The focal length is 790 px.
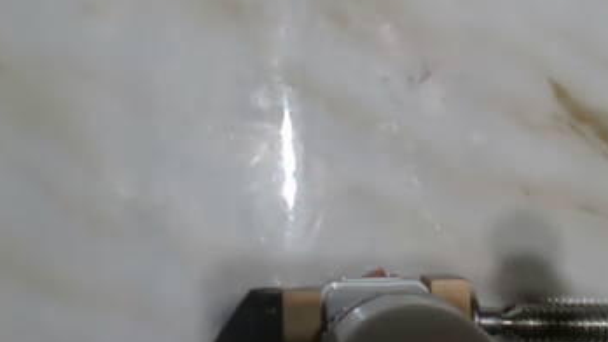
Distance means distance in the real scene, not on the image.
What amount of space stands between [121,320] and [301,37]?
13.7 cm

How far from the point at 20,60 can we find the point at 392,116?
0.15 meters

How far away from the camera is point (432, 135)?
1.078 ft

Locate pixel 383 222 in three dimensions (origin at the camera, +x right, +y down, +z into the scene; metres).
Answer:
(0.033, 0.021, 0.325)

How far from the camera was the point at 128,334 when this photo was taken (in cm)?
31.5

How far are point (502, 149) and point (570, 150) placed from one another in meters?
0.03

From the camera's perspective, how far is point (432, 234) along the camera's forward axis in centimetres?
32.5

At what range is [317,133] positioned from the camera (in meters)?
0.33

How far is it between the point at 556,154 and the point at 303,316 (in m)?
0.13

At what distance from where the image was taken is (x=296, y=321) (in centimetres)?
29.3

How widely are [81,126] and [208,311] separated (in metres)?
0.09

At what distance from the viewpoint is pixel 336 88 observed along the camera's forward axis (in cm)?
32.8

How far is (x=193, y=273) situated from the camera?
1.044ft

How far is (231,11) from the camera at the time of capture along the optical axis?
0.33m

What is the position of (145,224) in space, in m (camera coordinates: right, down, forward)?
(-0.064, 0.022, 0.319)

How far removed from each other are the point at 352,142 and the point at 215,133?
0.06 meters

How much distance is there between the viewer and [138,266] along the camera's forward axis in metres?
0.32

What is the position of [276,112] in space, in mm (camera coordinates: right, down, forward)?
(-11, -24, 326)
